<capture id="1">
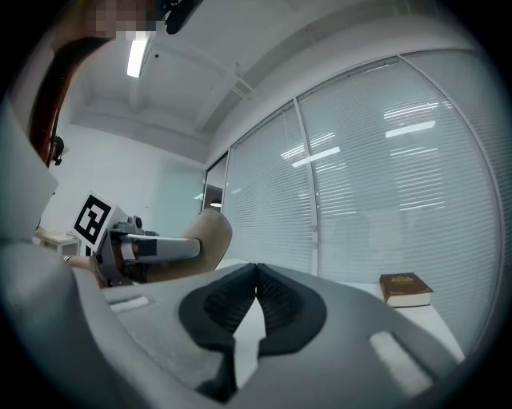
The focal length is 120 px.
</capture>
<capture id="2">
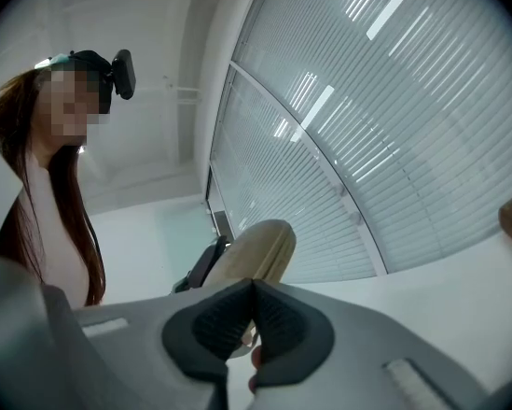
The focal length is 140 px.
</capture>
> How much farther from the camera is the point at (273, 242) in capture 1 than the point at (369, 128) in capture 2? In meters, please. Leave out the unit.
0.55
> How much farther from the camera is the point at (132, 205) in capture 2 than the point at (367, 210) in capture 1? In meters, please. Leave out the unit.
1.52
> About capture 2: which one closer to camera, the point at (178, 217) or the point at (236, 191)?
point at (236, 191)
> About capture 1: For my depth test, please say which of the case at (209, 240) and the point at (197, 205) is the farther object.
point at (197, 205)
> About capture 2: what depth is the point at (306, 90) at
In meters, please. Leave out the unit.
0.44
